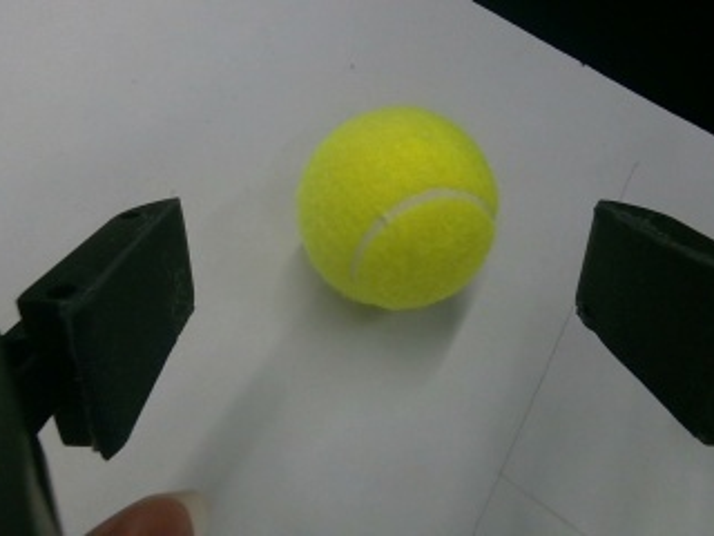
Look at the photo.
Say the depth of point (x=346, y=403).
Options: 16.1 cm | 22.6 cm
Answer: 16.1 cm
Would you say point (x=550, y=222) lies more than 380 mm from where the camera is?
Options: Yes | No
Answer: No
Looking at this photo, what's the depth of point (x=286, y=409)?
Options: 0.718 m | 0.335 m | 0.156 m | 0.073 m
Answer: 0.156 m
